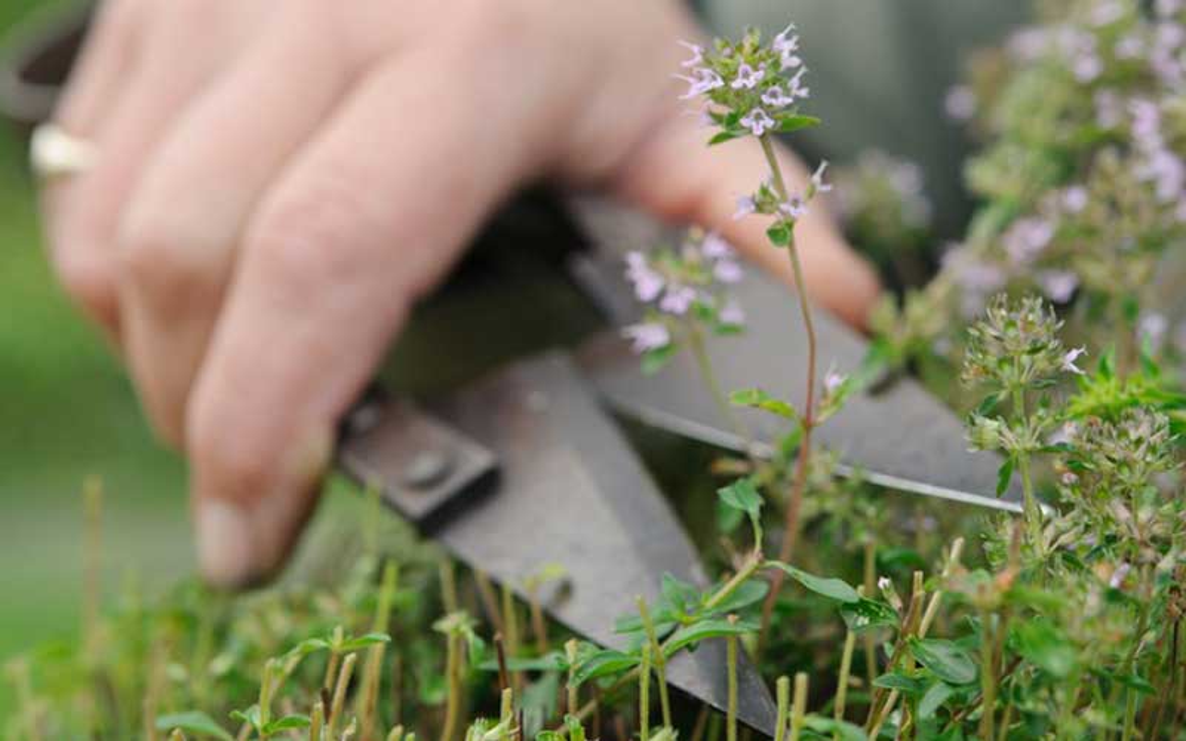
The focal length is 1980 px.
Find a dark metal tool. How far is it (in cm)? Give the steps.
Pixel: (777, 369)
Edge pixels: (572, 267), (1017, 494)
Size in the image = √((1017 − 572)² + (494 − 267)²) = 500 px
Physical size ≈ 8.8 cm
Depth = focal length × physical size / size in the image = 1980 × 8.8 / 500 = 34.8 cm
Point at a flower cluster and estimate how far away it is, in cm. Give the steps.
Pixel: (749, 85)
Edge pixels: (678, 76), (807, 88)
Size in the image = √((807 − 678)² + (88 − 76)²) = 130 px
Physical size ≈ 1.7 cm
Depth = focal length × physical size / size in the image = 1980 × 1.7 / 130 = 25.9 cm
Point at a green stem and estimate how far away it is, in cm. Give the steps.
Pixel: (807, 406)
Edge pixels: (762, 642), (767, 135)
Size in the image = √((767 − 762)² + (642 − 135)²) = 507 px
Physical size ≈ 7.5 cm
Depth = focal length × physical size / size in the image = 1980 × 7.5 / 507 = 29.3 cm
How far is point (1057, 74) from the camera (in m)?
0.388
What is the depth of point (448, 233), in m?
0.407
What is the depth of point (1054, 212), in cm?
35.3
